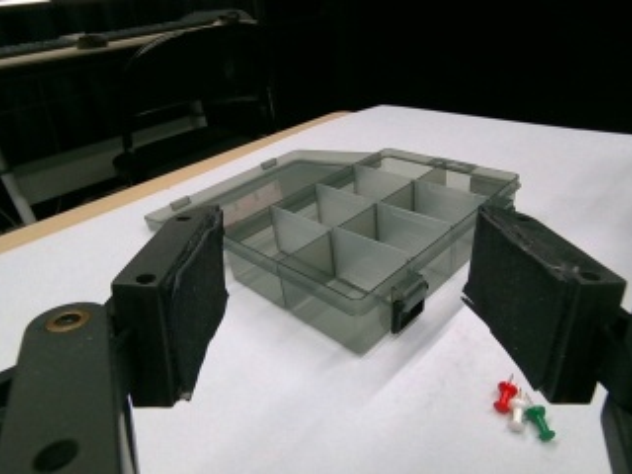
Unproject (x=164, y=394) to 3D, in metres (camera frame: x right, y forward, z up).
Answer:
(-0.026, 0.075, -0.027)

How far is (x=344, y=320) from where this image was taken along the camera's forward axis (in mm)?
235

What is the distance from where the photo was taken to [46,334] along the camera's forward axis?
6.6 cm

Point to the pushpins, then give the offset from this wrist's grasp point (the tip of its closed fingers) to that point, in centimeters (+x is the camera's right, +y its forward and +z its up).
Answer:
(524, 407), offset (8.7, 8.9, -7.9)

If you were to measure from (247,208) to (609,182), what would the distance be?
343mm

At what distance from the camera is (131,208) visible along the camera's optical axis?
45.9cm

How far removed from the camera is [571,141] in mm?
500

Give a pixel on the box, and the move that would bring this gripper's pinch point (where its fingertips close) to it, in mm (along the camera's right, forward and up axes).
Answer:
(348, 241), offset (10, 169, -1)

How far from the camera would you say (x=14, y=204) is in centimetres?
161.7

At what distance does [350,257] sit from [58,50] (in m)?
1.121

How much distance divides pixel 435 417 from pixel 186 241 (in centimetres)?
16.9

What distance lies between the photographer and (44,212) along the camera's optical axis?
1.656 m

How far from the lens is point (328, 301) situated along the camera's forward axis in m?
0.234

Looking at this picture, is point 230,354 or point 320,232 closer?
point 230,354

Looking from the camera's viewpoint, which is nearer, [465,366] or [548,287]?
[548,287]

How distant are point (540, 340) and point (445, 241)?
7.44 inches

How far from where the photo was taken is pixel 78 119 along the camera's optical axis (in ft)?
5.196

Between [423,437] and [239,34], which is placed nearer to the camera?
[423,437]

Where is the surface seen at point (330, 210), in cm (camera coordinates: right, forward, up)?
(1.2, 35.6, 2.2)
